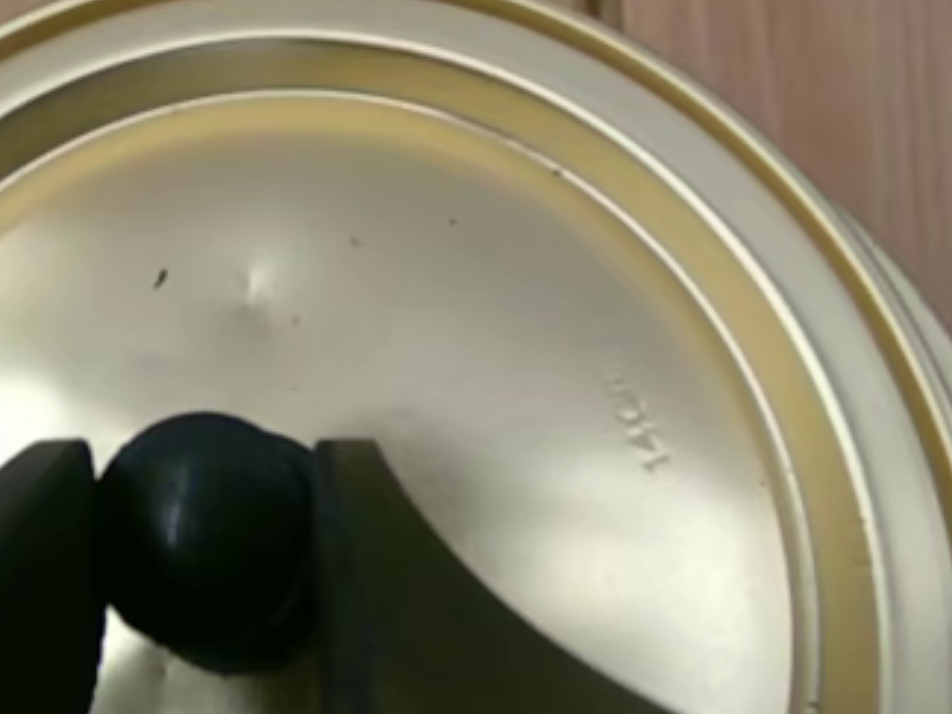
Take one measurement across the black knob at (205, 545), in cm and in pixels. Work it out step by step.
Actual span ≈ 2.7 cm
Endpoints: (205, 412), (205, 668)
Span in the image = 668 - 412 = 256 px
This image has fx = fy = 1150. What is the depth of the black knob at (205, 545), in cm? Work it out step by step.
Distance = focal length × actual span / span in the image = 1150 × 2.7 / 256 = 12.1 cm
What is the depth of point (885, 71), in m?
0.23
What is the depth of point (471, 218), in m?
0.15
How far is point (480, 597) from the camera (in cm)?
8.4
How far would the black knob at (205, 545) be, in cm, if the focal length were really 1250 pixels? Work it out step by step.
Distance = focal length × actual span / span in the image = 1250 × 2.7 / 256 = 13.2 cm
